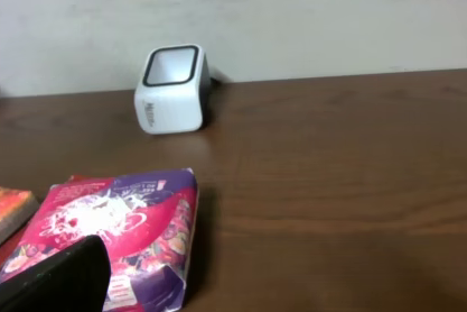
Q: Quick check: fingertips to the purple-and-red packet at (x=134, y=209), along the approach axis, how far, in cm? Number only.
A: 15.4
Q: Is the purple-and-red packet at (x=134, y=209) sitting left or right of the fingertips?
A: left
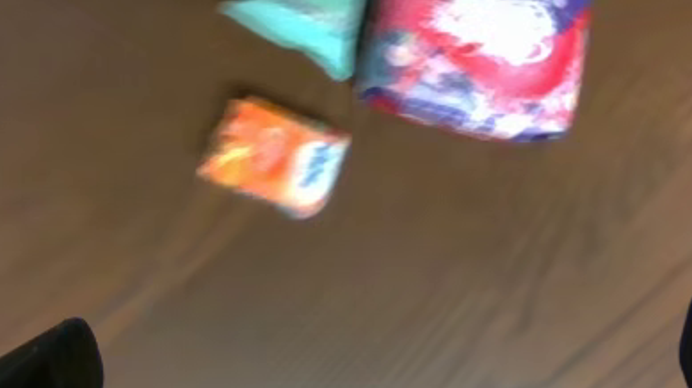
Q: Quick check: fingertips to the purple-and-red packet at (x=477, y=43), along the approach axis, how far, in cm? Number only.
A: 27.9
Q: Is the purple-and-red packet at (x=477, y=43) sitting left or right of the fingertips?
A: right
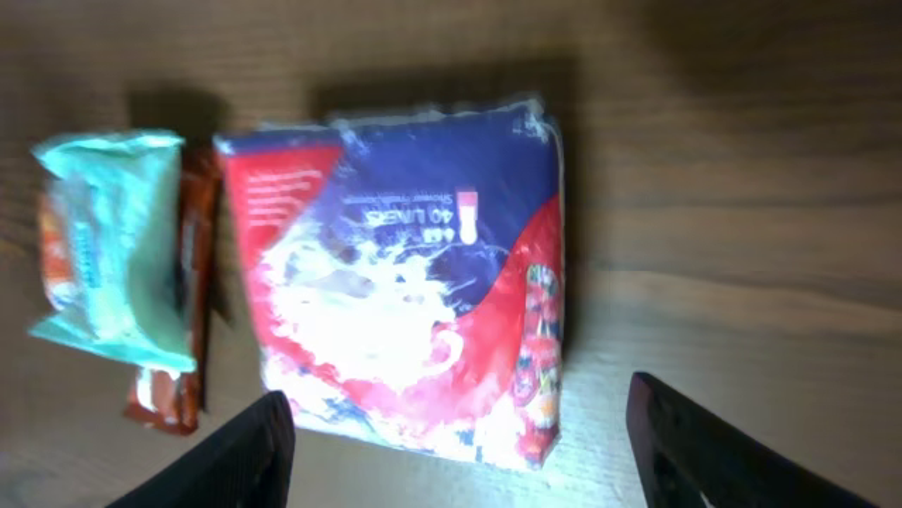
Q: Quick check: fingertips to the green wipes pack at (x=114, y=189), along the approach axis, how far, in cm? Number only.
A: 12.4
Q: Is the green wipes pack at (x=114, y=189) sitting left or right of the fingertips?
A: left
